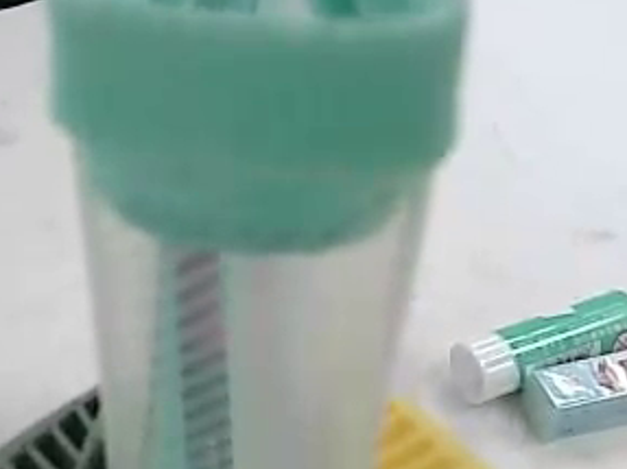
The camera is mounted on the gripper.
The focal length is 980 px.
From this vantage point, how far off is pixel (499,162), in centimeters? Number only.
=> 41.1
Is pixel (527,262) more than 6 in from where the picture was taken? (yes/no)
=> yes
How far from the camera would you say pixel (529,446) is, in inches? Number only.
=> 12.1
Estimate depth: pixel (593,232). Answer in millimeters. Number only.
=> 382
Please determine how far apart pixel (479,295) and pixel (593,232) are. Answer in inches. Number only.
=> 2.3
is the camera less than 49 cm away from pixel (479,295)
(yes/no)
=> yes
